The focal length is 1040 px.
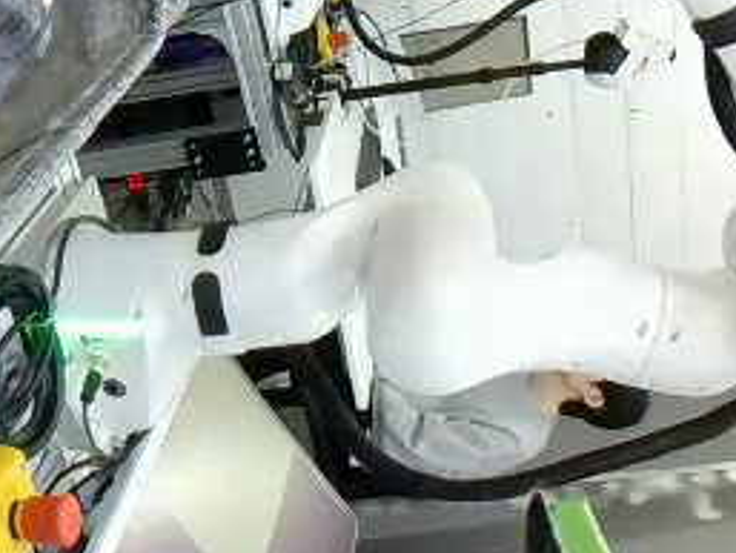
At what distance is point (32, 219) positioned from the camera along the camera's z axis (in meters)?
0.872

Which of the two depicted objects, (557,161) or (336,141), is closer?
(336,141)

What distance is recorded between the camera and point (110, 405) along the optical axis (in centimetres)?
89.7

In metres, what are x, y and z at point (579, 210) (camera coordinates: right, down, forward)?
(0.745, -0.227, 3.590)

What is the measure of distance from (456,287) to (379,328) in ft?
0.240

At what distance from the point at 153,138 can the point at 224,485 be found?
1047mm

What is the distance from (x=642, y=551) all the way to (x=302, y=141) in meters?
1.960

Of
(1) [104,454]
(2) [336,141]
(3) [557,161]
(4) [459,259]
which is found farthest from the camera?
(3) [557,161]

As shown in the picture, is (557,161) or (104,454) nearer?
(104,454)

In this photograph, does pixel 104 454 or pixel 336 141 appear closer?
pixel 104 454

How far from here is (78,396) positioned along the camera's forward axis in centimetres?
86.4

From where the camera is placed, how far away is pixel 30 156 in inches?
16.36

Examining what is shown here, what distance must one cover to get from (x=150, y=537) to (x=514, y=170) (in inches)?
108.88

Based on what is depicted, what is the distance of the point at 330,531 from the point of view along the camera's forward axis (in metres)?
1.250

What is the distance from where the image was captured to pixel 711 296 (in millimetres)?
813

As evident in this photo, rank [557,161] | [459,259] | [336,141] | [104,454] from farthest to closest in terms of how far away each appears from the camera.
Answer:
[557,161] → [336,141] → [104,454] → [459,259]

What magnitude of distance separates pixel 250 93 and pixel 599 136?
1861 mm

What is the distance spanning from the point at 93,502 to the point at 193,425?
0.173m

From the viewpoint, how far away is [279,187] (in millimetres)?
2009

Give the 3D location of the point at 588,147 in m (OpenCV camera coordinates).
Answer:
(0.754, -0.431, 3.466)

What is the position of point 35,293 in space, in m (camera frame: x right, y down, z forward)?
(-0.265, 0.014, 0.803)

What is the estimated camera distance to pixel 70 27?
536mm

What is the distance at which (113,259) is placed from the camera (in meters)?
0.876
